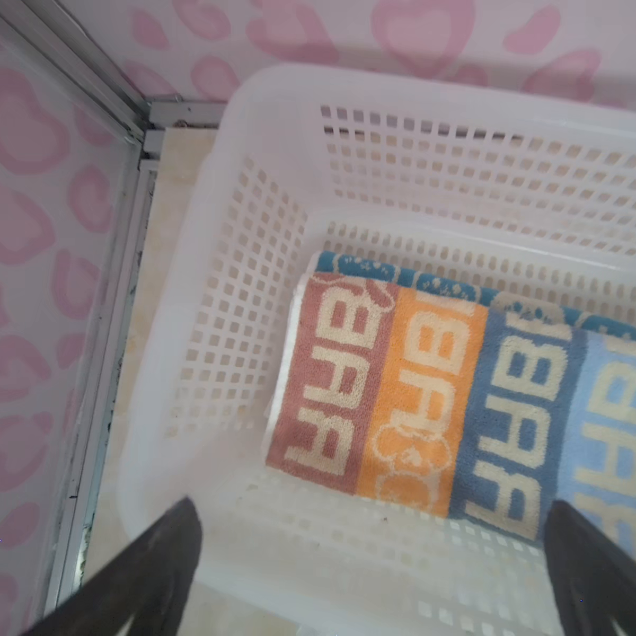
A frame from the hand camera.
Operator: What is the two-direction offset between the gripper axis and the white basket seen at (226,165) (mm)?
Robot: It's 79 millimetres left and 68 millimetres up.
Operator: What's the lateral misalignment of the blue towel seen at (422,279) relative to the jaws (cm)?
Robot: From here, 4.3 centimetres right.
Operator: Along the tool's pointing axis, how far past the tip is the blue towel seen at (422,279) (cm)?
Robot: Still 18.9 centimetres.
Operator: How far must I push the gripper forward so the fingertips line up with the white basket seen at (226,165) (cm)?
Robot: Approximately 15.9 centimetres.
